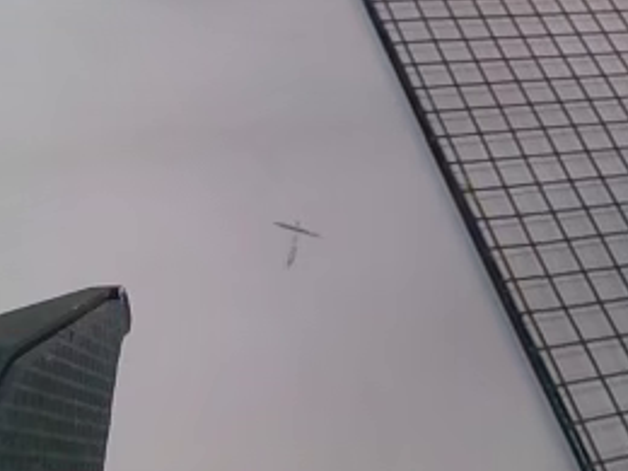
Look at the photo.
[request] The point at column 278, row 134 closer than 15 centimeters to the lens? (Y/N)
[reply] N.
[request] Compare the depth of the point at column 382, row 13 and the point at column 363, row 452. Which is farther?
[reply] The point at column 382, row 13.
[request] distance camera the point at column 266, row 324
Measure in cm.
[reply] 27 centimeters.
